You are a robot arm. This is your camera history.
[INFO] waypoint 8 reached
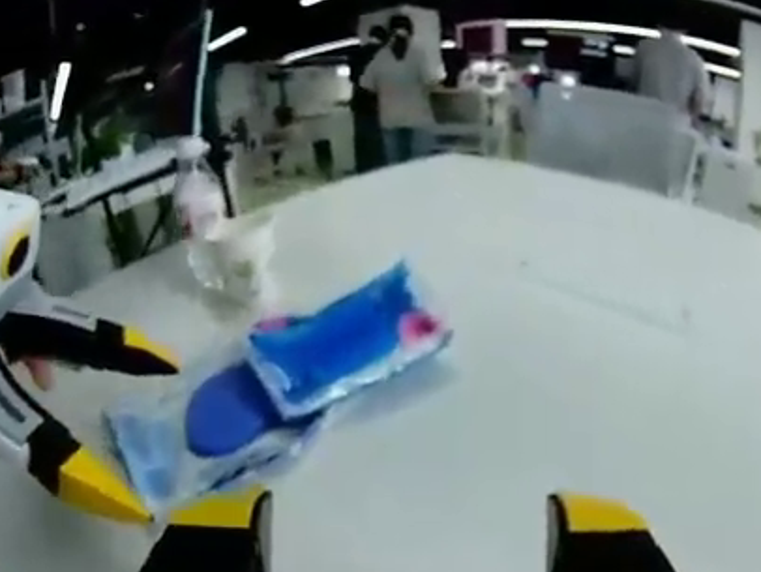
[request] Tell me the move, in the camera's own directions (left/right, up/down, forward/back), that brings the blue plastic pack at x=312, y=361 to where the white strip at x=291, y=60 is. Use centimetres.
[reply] Left 154cm, up 379cm, forward 443cm.
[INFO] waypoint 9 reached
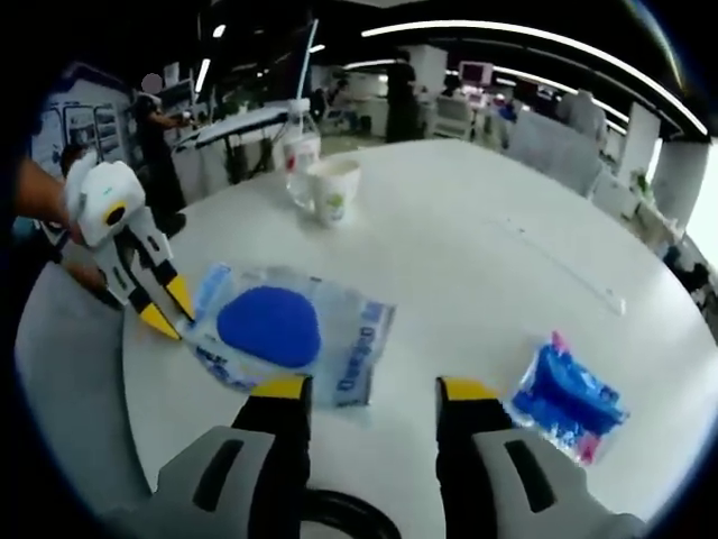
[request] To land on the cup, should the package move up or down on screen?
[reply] Up.
